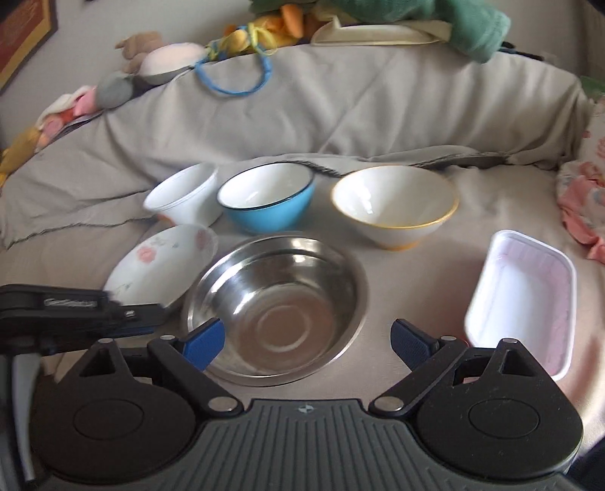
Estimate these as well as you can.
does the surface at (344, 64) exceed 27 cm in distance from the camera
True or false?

True.

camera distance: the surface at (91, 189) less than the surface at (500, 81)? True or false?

False.

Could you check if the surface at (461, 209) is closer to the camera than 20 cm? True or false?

False.

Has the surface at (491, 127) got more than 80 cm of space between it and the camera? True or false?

False.

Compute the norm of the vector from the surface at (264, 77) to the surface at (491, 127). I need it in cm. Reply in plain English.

Going straight from the surface at (264, 77) to the surface at (491, 127) covers 49.9 cm.

